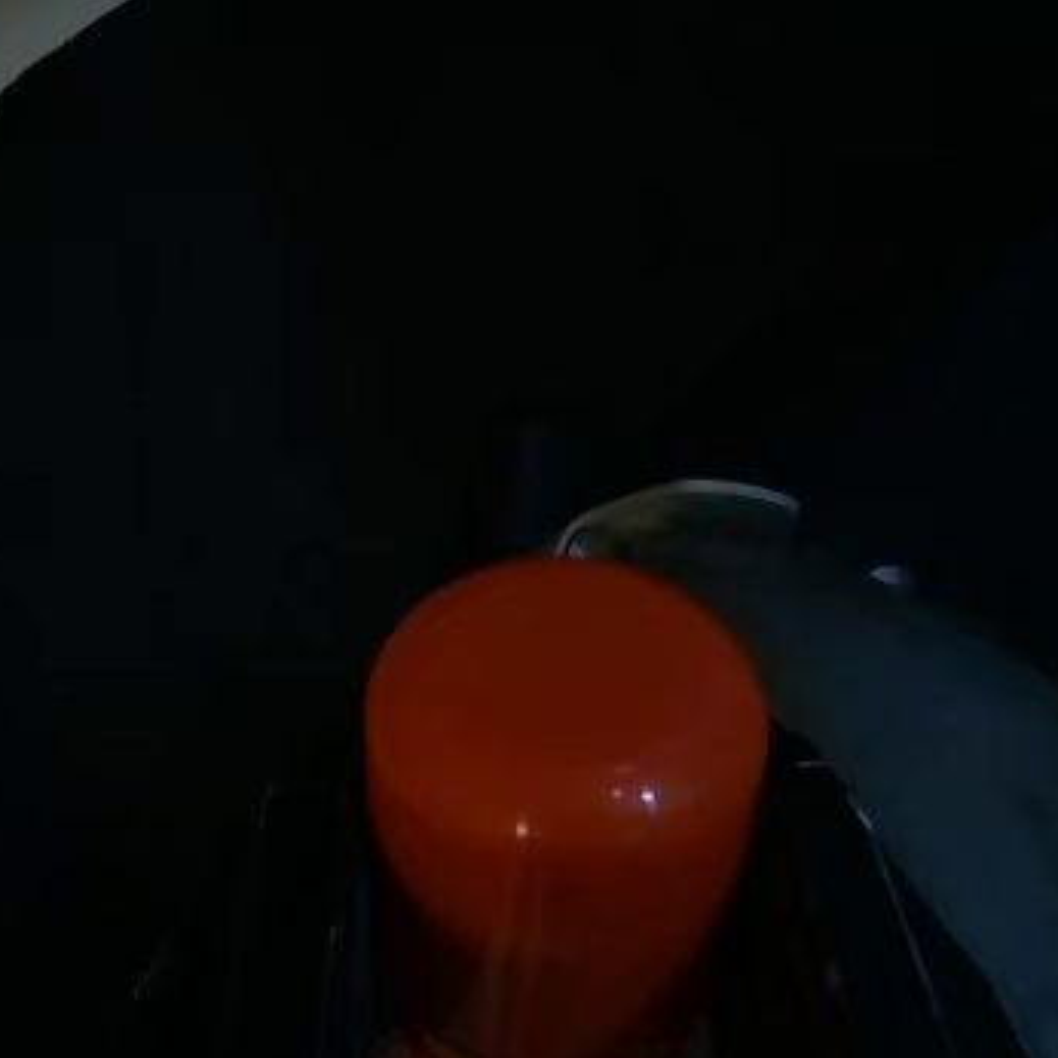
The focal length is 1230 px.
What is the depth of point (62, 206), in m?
0.52
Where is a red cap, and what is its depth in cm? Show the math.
Location: (570, 720)
Opposite edges: (386, 862), (741, 862)
Span in the image = 741 - 386 = 355 px
True span: about 2.2 cm
Depth = focal length * true span / span in the image = 1230 * 2.2 / 355 = 7.6 cm
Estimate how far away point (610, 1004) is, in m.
0.08
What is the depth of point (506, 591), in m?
0.09
